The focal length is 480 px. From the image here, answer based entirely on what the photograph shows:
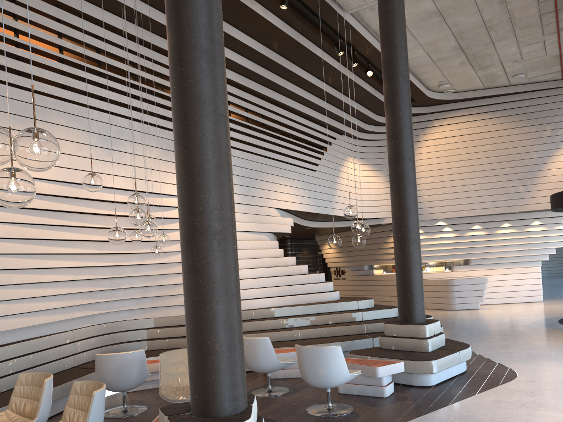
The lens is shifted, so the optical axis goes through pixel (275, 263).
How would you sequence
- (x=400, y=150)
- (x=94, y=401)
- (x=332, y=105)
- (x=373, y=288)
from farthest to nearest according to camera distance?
(x=373, y=288), (x=332, y=105), (x=400, y=150), (x=94, y=401)

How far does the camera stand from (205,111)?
10.1 ft

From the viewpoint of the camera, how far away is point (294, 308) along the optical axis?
853 cm

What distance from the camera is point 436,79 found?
12469mm

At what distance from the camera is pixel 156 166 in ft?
24.7

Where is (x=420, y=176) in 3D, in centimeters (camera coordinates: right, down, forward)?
(428, -257, 1436)

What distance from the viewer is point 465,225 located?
1455 centimetres

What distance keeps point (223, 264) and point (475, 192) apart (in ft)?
41.1

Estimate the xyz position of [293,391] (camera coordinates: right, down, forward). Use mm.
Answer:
(234, 1663, 6292)

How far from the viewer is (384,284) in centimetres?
1647

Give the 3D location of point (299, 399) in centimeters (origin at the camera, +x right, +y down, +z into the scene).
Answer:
(29, 166, 589)

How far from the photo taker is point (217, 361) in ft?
10.0

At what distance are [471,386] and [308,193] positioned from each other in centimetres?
677

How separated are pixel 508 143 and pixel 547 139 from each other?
0.95m

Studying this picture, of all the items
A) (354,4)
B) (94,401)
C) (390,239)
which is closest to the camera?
(94,401)

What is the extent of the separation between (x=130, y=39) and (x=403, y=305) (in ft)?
18.6

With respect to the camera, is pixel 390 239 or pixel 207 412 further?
pixel 390 239

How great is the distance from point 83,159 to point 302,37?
4.99 m

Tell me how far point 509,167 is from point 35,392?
43.2 feet

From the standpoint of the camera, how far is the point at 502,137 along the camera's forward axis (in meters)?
13.6

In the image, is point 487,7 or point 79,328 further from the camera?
point 487,7

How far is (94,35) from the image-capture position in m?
6.85

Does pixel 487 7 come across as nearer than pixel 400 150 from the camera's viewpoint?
No
